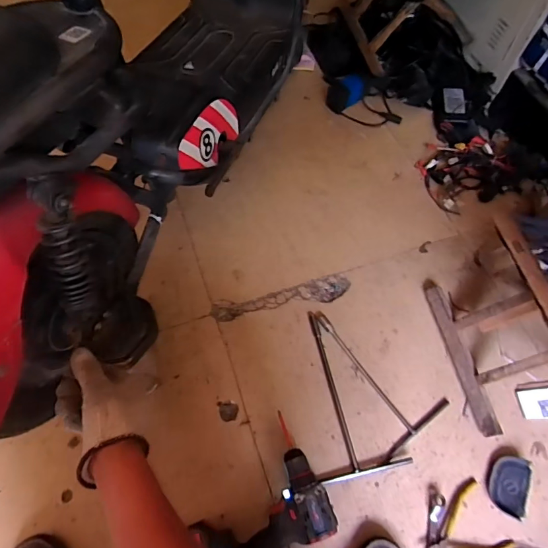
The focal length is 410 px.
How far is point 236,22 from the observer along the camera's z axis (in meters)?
0.90

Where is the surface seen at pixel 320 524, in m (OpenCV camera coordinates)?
(0.073, 0.392, 0.646)

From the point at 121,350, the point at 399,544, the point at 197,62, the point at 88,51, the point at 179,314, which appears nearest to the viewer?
the point at 88,51

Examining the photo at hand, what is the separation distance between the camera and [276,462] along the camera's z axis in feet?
2.43

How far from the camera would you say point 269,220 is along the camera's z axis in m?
0.98

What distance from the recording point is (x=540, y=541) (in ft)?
2.34

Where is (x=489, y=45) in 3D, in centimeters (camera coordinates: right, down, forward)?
(56.2, -59.4, 107.6)

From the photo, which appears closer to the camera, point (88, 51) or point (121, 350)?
point (88, 51)

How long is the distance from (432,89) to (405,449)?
94.4cm

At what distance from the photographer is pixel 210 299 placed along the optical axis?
90.1 cm

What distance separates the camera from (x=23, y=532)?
68.1 cm

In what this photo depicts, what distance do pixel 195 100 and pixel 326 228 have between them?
44.1cm

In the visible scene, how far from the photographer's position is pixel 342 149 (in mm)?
1076

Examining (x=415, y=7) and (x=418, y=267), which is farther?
(x=415, y=7)

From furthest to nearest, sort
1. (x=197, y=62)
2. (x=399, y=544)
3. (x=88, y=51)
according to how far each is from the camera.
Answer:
(x=197, y=62) > (x=399, y=544) > (x=88, y=51)

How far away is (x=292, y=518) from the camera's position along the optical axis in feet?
2.15

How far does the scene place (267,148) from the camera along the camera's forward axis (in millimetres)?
1127

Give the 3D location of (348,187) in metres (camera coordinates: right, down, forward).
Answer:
(0.187, -0.215, 1.029)

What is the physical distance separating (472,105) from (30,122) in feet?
3.79

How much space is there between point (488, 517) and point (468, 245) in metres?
0.55

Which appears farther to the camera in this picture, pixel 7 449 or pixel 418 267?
pixel 418 267

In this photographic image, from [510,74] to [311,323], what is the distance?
33.00 inches

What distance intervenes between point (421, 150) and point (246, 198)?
0.48 m
